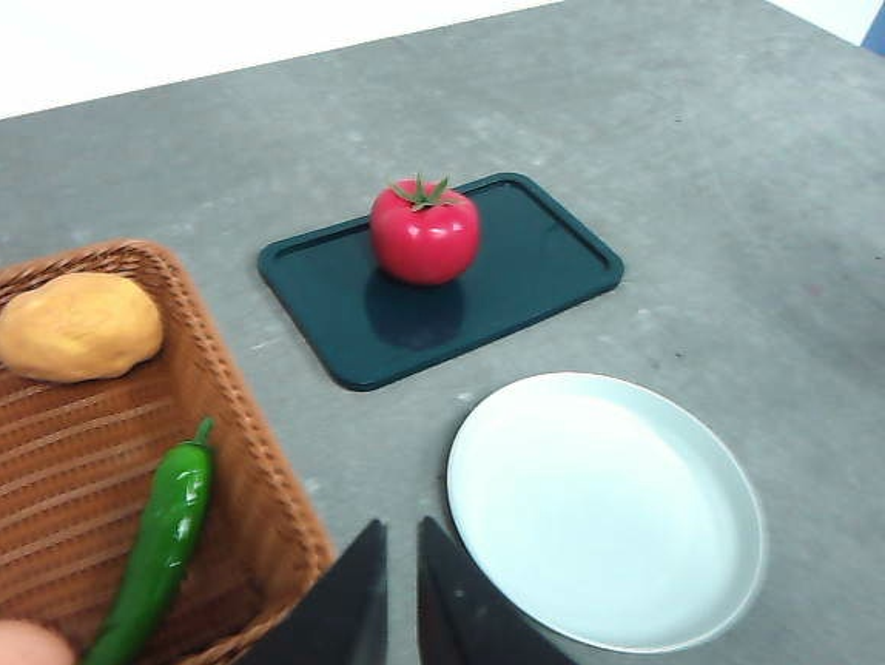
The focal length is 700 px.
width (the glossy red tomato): 8.1 cm
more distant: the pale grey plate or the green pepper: the pale grey plate
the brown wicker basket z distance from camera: 36.8 cm
